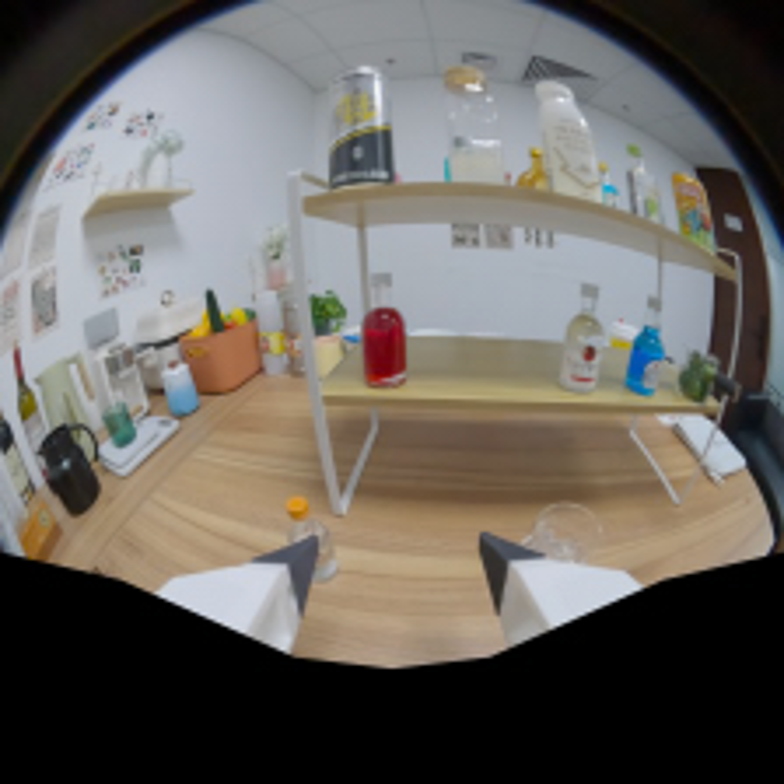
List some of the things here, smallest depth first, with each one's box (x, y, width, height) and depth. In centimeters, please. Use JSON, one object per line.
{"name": "clear liquor bottle", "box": [560, 284, 46, 108], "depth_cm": 22.5}
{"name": "clear glass bowl", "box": [522, 500, 80, 64], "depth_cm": 22.8}
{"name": "clear bottle with orange cap", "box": [287, 497, 49, 84], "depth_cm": 23.8}
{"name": "red liquid bottle", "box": [360, 273, 46, 115], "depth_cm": 25.4}
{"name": "two-tier wooden shelf rack", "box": [287, 172, 455, 342], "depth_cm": 29.6}
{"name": "orange storage basket", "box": [178, 318, 84, 74], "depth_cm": 63.1}

